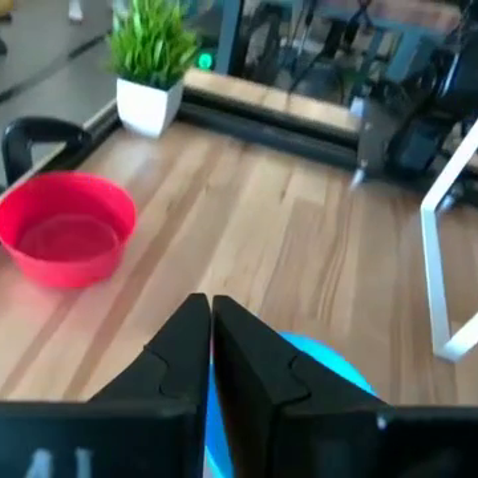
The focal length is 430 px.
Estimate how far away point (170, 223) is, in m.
0.450
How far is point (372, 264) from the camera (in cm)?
44.0
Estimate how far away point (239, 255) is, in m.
0.427
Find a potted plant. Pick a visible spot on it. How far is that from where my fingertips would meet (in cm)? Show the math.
Where the fingertips would meet: at (218, 319), depth ~ 11.0 cm
Potted plant: at (153, 44), depth ~ 48.3 cm
Ahead = object depth - fingertip depth = 48.3 - 11.0 = 37.3 cm
Right of the fingertips ~ -3.8 cm
Down from the fingertips ~ -24.4 cm
Distance = sqrt(ahead**2 + right**2 + down**2) = sqrt(37.3**2 + (-3.8)**2 + (-24.4)**2) = 44.7 cm
